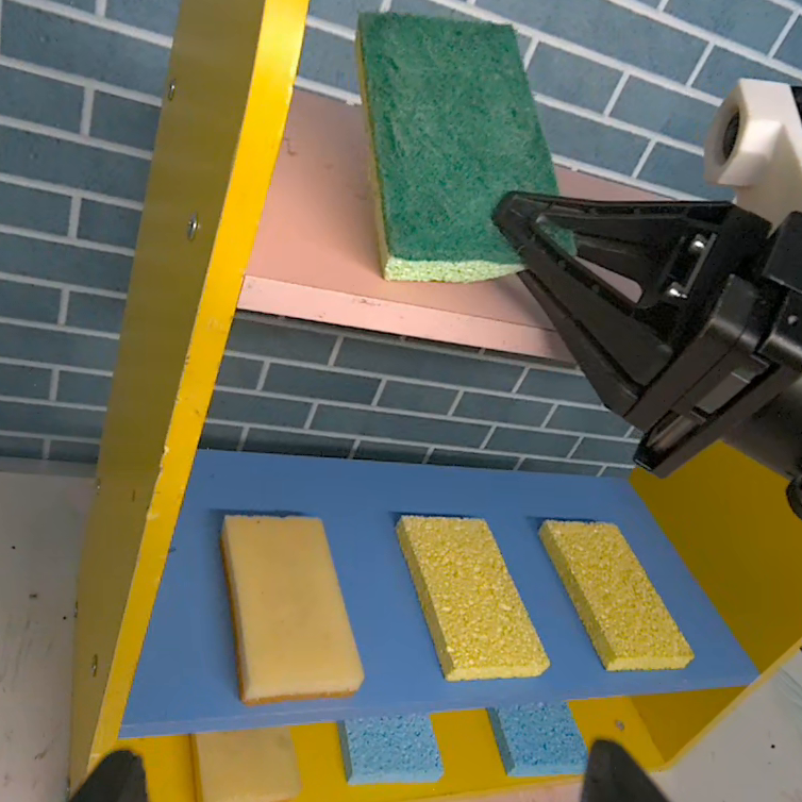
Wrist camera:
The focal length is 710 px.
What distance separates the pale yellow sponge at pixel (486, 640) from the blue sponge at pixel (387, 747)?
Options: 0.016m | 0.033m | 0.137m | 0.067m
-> 0.137m
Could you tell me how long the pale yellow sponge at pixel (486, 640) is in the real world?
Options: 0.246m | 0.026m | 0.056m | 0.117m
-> 0.117m
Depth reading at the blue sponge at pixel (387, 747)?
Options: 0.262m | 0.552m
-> 0.552m
